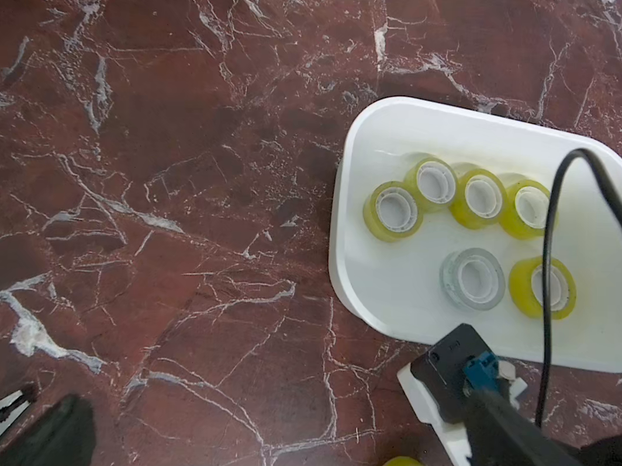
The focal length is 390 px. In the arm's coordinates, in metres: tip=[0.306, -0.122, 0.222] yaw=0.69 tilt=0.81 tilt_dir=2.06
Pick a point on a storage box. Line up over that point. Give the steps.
Storage box: at (476, 121)
Spot straight below the gripper: (222, 352)
Gap right in the picture ≈ 0.186 m
Gap up in the picture ≈ 0.159 m
Picture right, in the arm's axes = (cos(yaw), sin(yaw)) = (cos(0.69), sin(0.69)) = (0.771, 0.637)
Picture up, in the arm's axes = (-sin(yaw), cos(yaw)) = (-0.637, 0.771)
Move = gap right × picture right + gap up × picture up = 0.186 × (0.771, 0.637) + 0.159 × (-0.637, 0.771) = (0.042, 0.241) m
Goal = tip + move = (0.306, -0.122) + (0.042, 0.241) = (0.348, 0.119) m
Distance to move = √(0.042² + 0.241²) = 0.245 m
Lined up to begin with (within 0.02 m)? 0.245 ≥ 0.02, so no
